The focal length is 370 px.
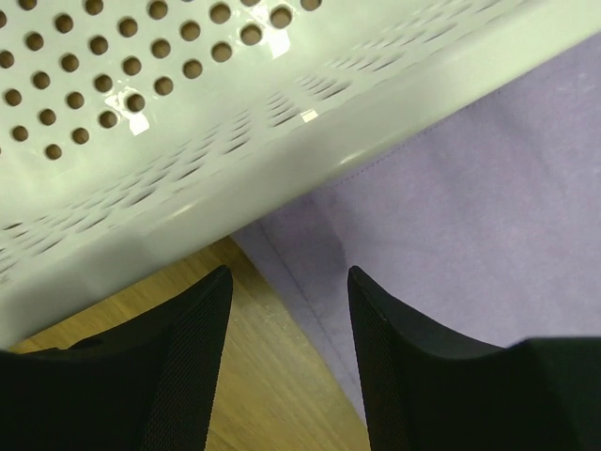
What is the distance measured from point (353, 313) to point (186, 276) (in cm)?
7.1

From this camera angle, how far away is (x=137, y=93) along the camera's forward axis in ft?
0.427

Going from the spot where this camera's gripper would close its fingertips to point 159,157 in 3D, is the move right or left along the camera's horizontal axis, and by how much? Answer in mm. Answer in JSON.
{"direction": "left", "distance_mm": 45}

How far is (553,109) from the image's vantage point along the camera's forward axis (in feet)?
0.483

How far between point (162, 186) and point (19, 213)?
9.9 cm

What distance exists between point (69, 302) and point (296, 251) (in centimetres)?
9.8

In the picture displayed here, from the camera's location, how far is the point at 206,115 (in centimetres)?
13.3

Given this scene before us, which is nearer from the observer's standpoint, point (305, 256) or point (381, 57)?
point (381, 57)

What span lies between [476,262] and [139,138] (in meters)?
0.148

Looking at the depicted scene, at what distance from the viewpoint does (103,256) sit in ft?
0.208

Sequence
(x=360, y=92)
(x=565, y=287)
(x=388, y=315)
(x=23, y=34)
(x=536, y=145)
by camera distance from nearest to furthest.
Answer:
(x=360, y=92) < (x=388, y=315) < (x=23, y=34) < (x=536, y=145) < (x=565, y=287)

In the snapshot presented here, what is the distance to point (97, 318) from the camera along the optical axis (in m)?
0.156

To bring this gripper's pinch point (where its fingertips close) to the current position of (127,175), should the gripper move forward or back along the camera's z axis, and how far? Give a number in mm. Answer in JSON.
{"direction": "back", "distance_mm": 21}

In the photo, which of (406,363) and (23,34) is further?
(23,34)

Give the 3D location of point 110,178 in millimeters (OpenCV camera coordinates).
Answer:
(-70, -19, 134)

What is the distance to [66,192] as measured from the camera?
136 mm

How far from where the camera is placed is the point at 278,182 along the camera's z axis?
0.062 meters

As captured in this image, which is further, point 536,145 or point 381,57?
point 536,145

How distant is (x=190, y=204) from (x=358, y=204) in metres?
0.099

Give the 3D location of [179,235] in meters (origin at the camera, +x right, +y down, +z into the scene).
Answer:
(-0.021, 0.001, 0.063)

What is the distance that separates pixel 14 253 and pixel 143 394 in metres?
0.055

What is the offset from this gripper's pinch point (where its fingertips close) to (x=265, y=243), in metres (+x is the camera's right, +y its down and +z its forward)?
(-0.009, -0.013, 0.004)

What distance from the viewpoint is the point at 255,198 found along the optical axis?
2.46 inches

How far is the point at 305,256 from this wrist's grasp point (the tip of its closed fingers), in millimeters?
13

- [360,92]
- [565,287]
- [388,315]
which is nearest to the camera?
[360,92]

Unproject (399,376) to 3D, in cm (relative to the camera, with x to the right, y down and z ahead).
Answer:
(1.9, 2.9, 7.3)

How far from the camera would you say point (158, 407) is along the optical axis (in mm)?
77
